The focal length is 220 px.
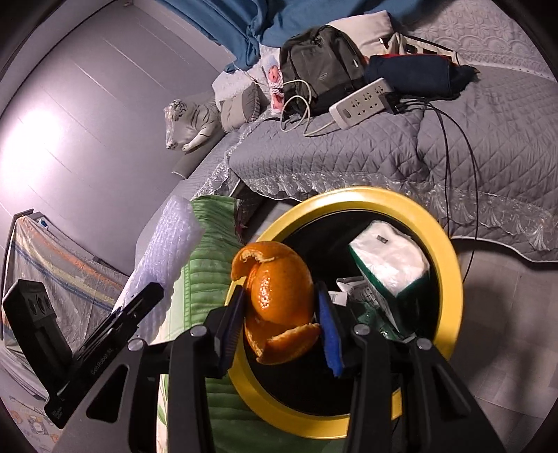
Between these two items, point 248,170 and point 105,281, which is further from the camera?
point 105,281

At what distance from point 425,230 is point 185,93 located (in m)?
2.36

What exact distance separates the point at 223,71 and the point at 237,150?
3.550ft

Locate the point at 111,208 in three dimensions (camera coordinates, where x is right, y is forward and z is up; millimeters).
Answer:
(-1585, 1551, 266)

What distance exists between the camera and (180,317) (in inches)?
11.17

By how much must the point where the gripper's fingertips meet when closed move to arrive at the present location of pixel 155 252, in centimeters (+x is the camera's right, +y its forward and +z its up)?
(-11.3, 4.3, 2.3)

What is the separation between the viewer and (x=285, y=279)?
106 millimetres

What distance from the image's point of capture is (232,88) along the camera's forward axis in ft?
4.60

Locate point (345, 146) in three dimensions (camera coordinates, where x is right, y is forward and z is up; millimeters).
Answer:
(172, 506, 238)

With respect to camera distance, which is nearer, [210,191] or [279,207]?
[210,191]

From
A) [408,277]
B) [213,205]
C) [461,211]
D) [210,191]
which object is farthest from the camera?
[210,191]

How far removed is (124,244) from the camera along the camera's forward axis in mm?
1708

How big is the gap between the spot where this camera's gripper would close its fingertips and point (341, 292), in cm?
19.7

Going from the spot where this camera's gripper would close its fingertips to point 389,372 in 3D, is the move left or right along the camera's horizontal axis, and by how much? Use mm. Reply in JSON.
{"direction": "right", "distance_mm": 33}

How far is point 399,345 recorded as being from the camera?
0.222 ft

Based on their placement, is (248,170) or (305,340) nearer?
(305,340)

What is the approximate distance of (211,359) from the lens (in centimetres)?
6.5

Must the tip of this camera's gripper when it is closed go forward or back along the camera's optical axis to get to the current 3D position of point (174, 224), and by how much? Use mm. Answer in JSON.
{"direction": "forward", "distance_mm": 34}

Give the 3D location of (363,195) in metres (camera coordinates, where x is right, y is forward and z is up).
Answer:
(0.096, 0.227, 0.047)

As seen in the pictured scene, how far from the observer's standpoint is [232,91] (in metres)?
1.42

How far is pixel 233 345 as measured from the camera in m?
0.08

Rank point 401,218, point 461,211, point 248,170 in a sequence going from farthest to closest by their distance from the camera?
1. point 248,170
2. point 461,211
3. point 401,218

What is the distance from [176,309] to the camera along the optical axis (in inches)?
11.87

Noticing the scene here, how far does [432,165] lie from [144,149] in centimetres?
214.1

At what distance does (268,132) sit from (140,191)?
1484 mm

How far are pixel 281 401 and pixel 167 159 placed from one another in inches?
84.21

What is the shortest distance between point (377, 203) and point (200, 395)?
0.23 metres
